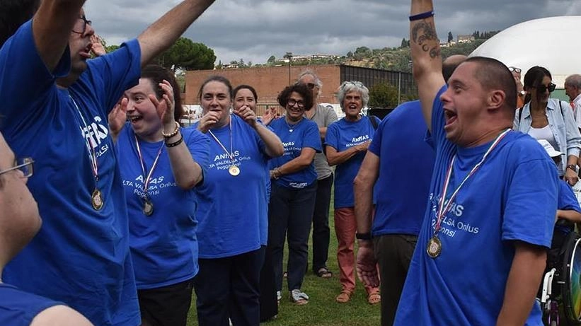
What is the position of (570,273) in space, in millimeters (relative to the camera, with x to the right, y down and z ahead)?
(2184, 862, 4910)

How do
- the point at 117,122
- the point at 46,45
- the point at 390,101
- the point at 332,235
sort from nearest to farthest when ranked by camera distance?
1. the point at 46,45
2. the point at 117,122
3. the point at 332,235
4. the point at 390,101

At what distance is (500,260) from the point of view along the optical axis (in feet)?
8.34

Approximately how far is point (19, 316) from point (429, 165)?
3.28 m

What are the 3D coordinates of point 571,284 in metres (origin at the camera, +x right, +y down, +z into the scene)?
(2.20, 0.95, 4.93)

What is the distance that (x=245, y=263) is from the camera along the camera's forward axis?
498 centimetres

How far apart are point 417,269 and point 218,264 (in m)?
2.37

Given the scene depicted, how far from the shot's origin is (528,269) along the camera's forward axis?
2.44m

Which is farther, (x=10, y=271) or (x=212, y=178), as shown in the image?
(x=212, y=178)

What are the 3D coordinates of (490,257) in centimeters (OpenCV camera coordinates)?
(81, 38, 254)

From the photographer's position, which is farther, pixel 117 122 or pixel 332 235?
pixel 332 235

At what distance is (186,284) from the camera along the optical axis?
12.9ft

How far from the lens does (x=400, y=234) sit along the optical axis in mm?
4156

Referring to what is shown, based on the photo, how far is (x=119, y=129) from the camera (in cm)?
336

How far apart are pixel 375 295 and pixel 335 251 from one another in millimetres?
2709

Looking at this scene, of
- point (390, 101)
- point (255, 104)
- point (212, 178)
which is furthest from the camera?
point (390, 101)

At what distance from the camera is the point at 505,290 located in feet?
8.20

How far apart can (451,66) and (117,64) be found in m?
2.21

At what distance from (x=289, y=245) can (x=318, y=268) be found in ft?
4.25

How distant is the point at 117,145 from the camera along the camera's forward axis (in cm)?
393

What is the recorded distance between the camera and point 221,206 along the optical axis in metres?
4.91

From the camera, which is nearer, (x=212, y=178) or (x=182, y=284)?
(x=182, y=284)

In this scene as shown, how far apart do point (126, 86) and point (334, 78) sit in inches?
2791
